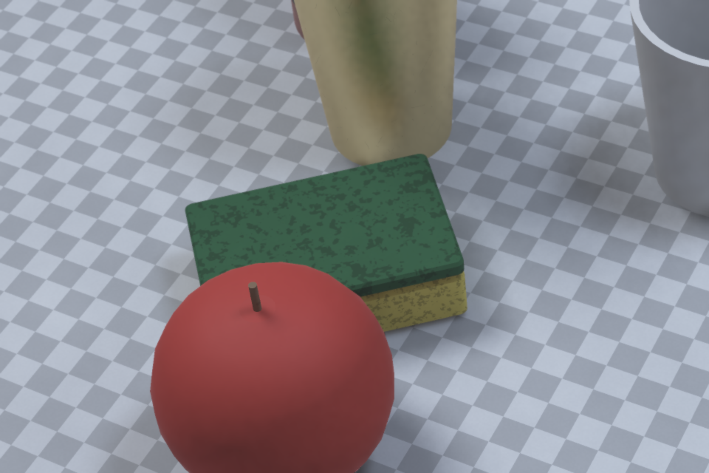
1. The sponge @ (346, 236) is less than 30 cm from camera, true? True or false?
false
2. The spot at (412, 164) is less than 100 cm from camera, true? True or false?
true
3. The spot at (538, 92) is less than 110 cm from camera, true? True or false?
true
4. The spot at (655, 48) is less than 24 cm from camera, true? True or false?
false
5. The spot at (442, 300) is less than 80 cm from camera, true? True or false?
true
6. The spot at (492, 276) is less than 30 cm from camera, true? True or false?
false
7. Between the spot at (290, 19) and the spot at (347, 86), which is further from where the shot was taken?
the spot at (290, 19)
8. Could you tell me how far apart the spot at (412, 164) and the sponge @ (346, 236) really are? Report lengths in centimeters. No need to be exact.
4 cm
